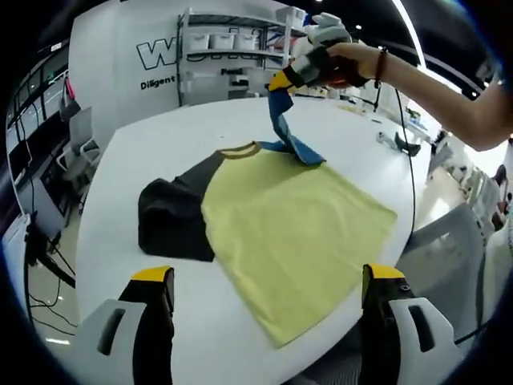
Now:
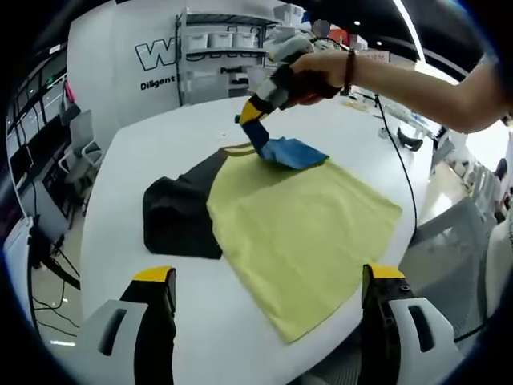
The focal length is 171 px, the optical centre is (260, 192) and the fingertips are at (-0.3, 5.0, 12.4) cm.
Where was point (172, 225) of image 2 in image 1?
[166, 227]
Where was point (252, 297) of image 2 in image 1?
[243, 300]
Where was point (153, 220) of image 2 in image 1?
[148, 221]
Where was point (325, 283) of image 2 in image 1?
[316, 288]
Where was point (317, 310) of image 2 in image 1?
[308, 315]
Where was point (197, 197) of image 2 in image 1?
[192, 200]
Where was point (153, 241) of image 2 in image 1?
[147, 243]
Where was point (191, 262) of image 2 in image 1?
[185, 264]
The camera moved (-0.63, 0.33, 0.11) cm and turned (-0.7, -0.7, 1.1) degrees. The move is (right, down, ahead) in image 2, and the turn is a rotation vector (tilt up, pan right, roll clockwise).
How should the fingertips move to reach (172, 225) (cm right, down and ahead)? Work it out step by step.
Same point in image 1: (166, 227)
Lens distortion: too large to triangulate
Depth ≈ 25.6 cm
Right of the camera ≈ -14.9 cm
Down from the camera ≈ 5.6 cm
From the fingertips = (right, down, depth) − fingertips = (-14.9, 5.6, 25.6) − (-0.3, 5.0, 12.4) = (-14.6, 0.6, 13.2) cm
Between the fingers? no
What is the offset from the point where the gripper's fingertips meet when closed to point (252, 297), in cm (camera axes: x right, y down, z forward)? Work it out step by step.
Same point in image 1: (243, 300)
Lens distortion: too large to triangulate
Depth ≈ 19.0 cm
Right of the camera ≈ -1.1 cm
Down from the camera ≈ 13.5 cm
From the fingertips = (right, down, depth) − fingertips = (-1.1, 13.5, 19.0) − (-0.3, 5.0, 12.4) = (-0.8, 8.5, 6.6) cm
Between the fingers? no
